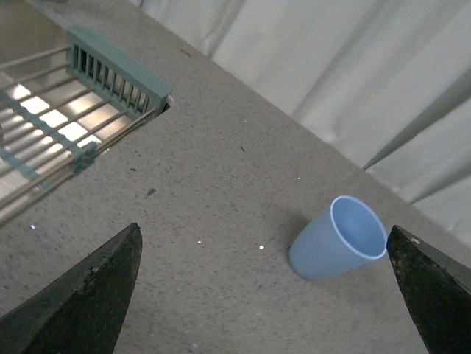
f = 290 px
Input: What does the blue cup measure lengthwise?
Output: 11.6 cm.
Input: need distance the grey-green dish rack located at 97,80 to the blue cup located at 331,251
Output: 44.9 cm.
Input: Of the two, the grey-green dish rack and the blue cup, which one is farther back?
Output: The grey-green dish rack.
